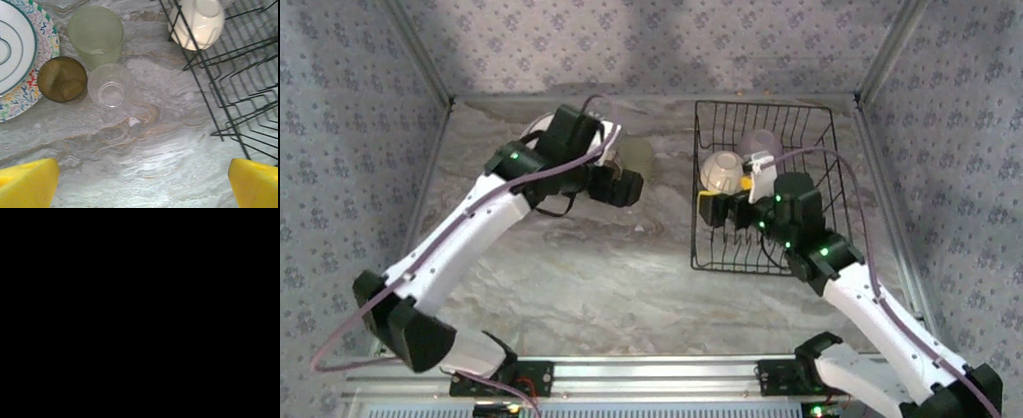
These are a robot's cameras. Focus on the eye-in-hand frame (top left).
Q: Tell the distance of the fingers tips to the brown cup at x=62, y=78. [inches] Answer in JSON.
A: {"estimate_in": 11.2}
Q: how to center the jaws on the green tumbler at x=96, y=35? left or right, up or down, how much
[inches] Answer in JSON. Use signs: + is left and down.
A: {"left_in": 2.7, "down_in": -2.2}
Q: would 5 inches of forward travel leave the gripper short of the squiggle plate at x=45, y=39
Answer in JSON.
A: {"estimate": true}
